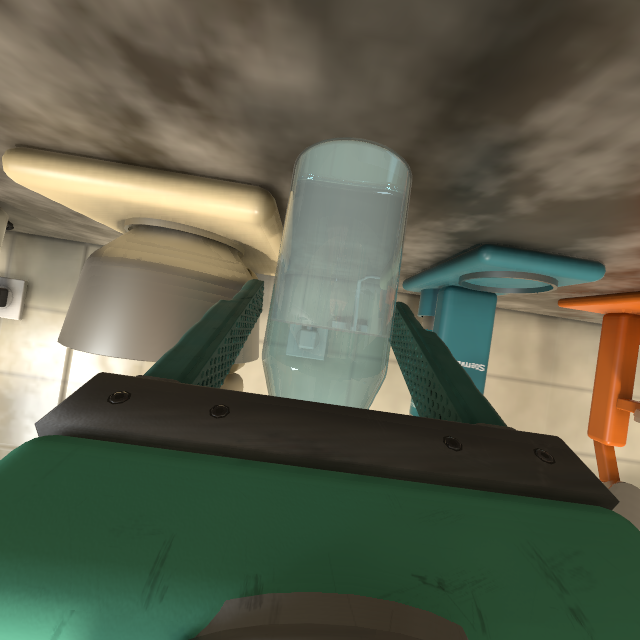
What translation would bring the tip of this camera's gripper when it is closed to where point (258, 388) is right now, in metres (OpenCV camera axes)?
(-0.138, 0.158, 0.417)

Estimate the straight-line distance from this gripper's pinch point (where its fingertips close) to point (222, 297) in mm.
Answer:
99

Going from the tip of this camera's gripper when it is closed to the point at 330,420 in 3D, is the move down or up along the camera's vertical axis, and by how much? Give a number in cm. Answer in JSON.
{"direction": "down", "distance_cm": 3.5}

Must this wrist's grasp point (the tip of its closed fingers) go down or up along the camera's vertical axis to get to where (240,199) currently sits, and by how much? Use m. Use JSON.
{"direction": "up", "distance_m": 0.077}

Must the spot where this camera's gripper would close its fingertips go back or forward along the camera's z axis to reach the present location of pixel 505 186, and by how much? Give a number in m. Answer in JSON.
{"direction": "back", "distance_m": 0.039}

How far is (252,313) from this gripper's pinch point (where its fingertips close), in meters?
0.057

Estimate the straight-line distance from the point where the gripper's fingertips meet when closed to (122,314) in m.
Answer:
0.154

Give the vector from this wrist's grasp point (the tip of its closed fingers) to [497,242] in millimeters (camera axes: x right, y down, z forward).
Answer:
(154, -60, 50)

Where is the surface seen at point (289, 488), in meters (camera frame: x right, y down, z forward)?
(-0.006, 0.032, 0.054)

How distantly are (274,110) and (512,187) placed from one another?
0.460ft

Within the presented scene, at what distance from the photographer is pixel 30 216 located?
44.1 centimetres

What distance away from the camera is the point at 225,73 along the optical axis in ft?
0.390

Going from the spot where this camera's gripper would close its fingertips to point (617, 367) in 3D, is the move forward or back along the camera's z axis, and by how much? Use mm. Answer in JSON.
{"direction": "forward", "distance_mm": 198}

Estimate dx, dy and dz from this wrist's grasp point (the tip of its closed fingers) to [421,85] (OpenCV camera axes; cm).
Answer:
(3.4, -8.0, -9.7)

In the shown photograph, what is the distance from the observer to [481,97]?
112mm

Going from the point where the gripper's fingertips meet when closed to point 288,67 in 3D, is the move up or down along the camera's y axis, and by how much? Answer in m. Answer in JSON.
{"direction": "up", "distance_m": 0.088}

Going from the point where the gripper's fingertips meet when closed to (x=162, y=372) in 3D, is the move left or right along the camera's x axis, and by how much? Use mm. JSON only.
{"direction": "left", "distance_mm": 57}

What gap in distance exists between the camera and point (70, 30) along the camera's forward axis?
110mm

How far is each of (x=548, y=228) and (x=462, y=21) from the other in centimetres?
18.3

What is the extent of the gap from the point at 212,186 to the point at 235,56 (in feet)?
0.352
